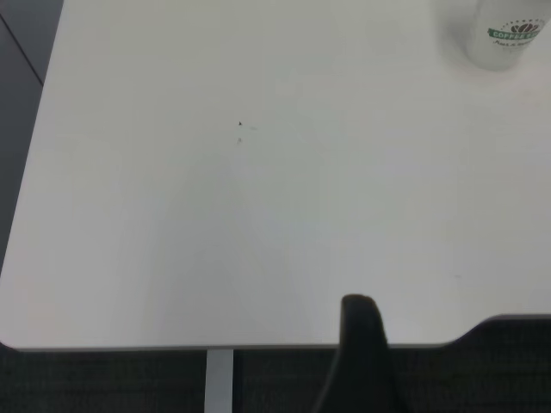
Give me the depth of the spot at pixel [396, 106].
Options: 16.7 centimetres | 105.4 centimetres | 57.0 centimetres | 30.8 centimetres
57.0 centimetres
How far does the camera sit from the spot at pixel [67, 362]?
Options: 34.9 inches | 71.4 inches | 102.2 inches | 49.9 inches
49.9 inches
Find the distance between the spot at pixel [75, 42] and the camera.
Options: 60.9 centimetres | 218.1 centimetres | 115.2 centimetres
60.9 centimetres
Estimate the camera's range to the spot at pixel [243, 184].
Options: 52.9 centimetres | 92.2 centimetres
52.9 centimetres
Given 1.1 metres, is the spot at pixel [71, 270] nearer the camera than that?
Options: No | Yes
Yes
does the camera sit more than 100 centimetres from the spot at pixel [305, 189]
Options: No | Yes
No
